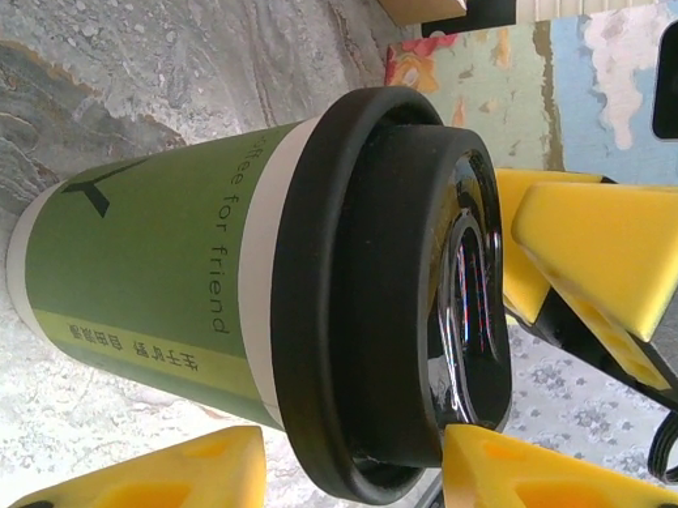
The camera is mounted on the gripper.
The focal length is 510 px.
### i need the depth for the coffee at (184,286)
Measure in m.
0.106 metres

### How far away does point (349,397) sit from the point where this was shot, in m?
0.092 metres

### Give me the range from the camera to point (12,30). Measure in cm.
15.1 centimetres

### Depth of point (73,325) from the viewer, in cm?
13.4 centimetres

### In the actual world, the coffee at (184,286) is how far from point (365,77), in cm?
30.8 centimetres

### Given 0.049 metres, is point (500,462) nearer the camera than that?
no

